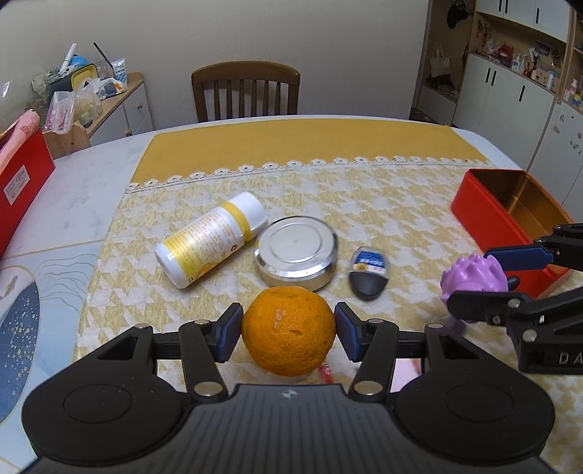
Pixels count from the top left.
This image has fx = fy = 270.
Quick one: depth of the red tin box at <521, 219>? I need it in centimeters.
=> Roughly 33.1 cm
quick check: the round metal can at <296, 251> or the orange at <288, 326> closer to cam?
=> The orange
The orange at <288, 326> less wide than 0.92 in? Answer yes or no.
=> No
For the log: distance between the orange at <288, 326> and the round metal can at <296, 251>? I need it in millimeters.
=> Roughly 116 mm
